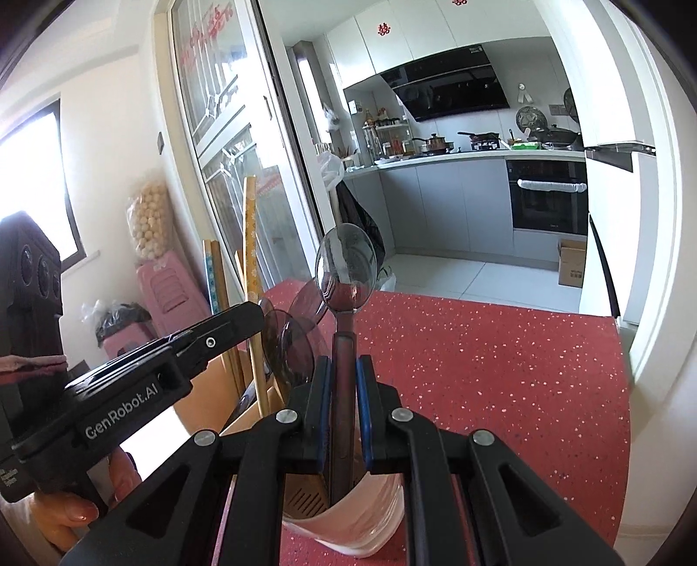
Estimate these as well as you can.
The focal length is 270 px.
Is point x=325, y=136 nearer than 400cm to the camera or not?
Yep
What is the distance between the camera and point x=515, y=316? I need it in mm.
344mm
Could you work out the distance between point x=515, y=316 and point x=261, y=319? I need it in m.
0.365m
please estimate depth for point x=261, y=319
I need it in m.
0.145m
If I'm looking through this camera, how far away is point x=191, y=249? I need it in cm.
135.3cm
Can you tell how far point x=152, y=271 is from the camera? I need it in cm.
121.4cm
